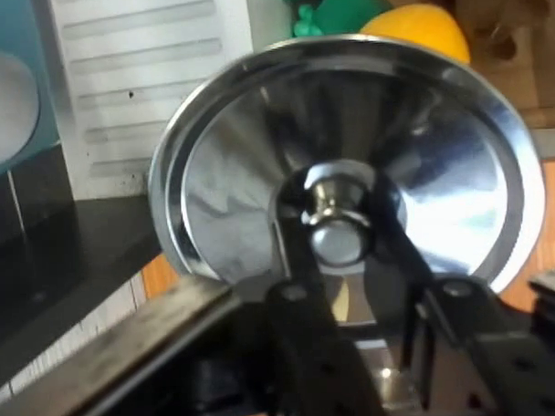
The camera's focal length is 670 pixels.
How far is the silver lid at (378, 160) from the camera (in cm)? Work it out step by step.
Actual size ≈ 9.5 cm
Endpoints: (153, 154), (540, 166)
Size in pixels = sqrt((540 - 153)^2 + (166 - 154)^2) = 387 px
Distance from the camera = focal length * actual size / size in pixels = 670 * 9.5 / 387 = 16.4 cm
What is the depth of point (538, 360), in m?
0.10
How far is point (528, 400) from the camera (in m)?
0.09
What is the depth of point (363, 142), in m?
0.17
